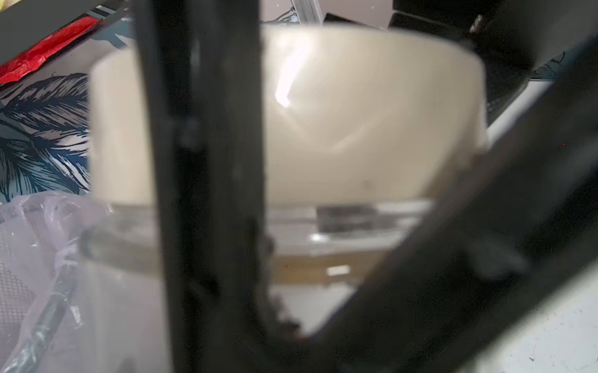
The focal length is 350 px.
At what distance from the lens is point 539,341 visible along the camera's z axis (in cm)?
31.9

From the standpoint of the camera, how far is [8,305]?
0.962 feet

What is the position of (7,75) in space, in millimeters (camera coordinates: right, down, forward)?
(-289, -103, 337)

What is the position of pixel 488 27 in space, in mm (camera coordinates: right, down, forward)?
(48, -38, 89)

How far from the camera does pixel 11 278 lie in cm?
28.1

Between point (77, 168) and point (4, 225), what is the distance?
0.988ft

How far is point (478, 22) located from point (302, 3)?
774mm

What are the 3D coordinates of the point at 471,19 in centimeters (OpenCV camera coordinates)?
(4.7, -4.2, 9.5)

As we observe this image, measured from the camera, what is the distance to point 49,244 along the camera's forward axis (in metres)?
0.252

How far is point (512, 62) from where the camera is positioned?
9.6 cm

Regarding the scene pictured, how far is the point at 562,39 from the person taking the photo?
0.083m

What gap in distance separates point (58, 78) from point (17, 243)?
0.325 meters

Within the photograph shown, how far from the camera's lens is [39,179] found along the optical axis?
500mm

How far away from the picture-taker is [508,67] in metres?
0.096

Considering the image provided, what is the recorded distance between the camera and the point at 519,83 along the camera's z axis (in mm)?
95
